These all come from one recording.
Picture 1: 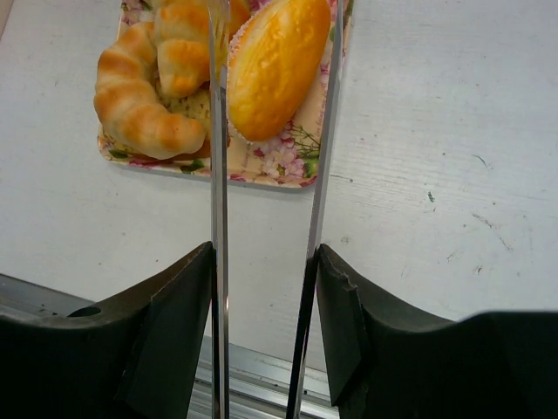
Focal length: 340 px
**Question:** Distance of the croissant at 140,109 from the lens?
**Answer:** ~25.3 centimeters

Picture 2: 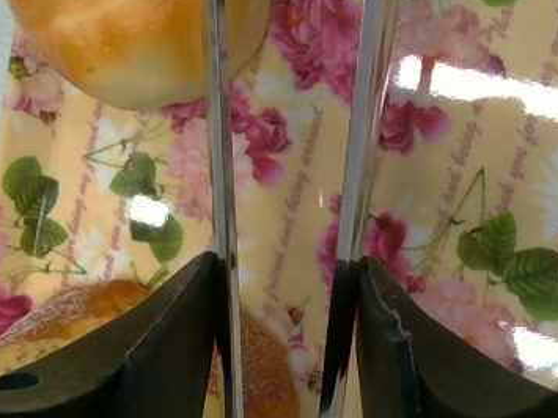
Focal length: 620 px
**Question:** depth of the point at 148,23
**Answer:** ~15.1 centimeters

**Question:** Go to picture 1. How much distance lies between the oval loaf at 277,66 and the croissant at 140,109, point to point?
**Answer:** ~10.7 centimeters

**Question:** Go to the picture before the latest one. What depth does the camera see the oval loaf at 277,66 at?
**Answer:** ~23.5 centimeters

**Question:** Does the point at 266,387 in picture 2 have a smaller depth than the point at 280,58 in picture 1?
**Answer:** yes

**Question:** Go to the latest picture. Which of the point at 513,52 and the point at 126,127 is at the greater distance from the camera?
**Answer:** the point at 126,127

